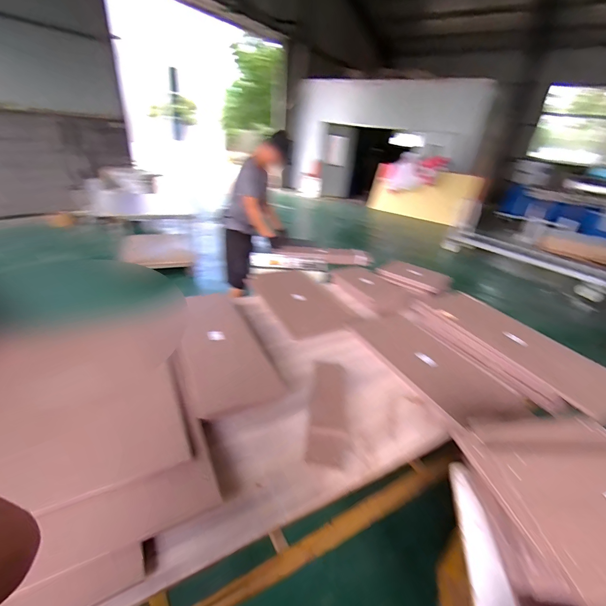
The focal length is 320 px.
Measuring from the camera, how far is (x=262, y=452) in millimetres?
946

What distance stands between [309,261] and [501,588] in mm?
1865

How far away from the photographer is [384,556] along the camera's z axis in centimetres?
130.3

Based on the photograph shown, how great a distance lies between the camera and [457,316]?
65.37 inches

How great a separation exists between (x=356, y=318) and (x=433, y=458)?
28.81 inches

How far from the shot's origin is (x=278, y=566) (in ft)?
3.330

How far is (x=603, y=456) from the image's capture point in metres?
0.736

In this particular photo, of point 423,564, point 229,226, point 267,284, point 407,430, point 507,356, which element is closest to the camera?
point 407,430

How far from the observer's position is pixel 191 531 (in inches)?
28.51

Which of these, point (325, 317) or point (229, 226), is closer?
point (325, 317)

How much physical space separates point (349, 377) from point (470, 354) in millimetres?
647

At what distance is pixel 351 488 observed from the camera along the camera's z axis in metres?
0.890

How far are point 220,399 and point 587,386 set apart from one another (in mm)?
1357

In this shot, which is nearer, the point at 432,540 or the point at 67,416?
the point at 432,540

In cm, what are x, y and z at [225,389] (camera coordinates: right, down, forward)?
(-26.4, 29.2, 107.3)

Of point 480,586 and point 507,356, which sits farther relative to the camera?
point 507,356

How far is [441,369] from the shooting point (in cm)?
154.3

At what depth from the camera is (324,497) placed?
0.863 metres

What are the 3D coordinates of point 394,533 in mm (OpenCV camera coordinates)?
(391, 985, 1354)

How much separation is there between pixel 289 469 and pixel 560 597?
638 millimetres

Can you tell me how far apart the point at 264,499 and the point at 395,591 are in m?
0.858

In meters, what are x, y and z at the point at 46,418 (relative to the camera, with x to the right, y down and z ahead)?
(-1.222, 0.548, 1.505)

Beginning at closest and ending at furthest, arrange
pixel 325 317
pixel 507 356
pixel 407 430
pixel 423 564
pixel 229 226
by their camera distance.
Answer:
pixel 407 430
pixel 423 564
pixel 507 356
pixel 325 317
pixel 229 226
